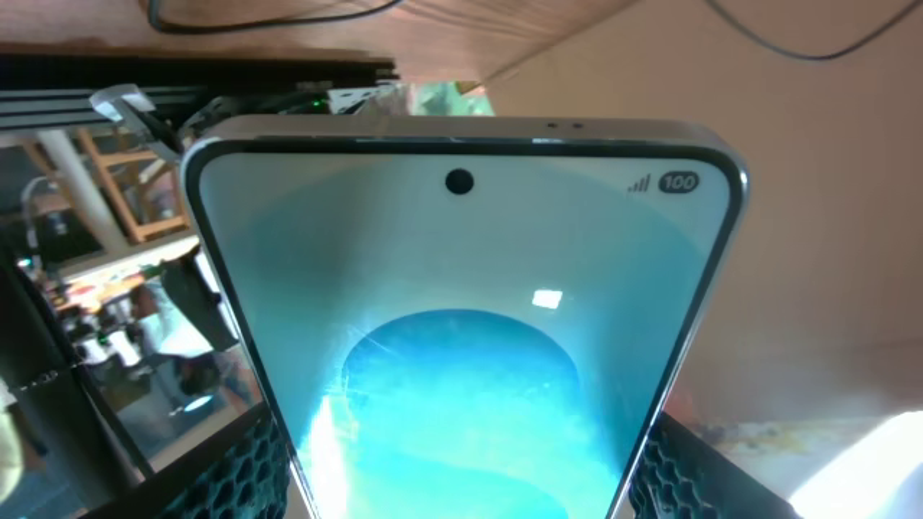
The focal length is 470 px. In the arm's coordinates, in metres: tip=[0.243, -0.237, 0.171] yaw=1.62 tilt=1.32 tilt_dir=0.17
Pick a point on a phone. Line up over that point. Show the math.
Phone: at (466, 260)
Spot straight below the gripper: (457, 426)
Offset right in the picture ≈ 0.017 m
Offset up in the picture ≈ 0.023 m
Picture right, in the arm's axes = (cos(yaw), sin(yaw)) = (cos(1.62), sin(1.62)) = (-0.049, 0.999)
Picture up, in the arm's axes = (-sin(yaw), cos(yaw)) = (-0.999, -0.049)
Move = offset right × picture right + offset up × picture up = 0.017 × (-0.049, 0.999) + 0.023 × (-0.999, -0.049) = (-0.024, 0.016) m
Goal = tip + move = (0.243, -0.237) + (-0.024, 0.016) = (0.219, -0.221) m
Length of the move = √((-0.024)² + 0.016²) = 0.029 m
Already lined up (within 0.02 m)? 0.029 ≥ 0.02, so no
